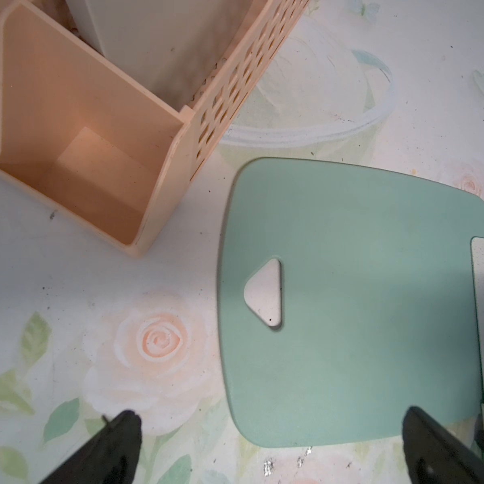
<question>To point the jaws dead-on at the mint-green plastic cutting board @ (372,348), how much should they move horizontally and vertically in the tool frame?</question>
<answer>right: 0.095m, down: 0.108m</answer>
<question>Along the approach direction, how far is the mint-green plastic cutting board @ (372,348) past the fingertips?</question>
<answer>~0.130m</answer>
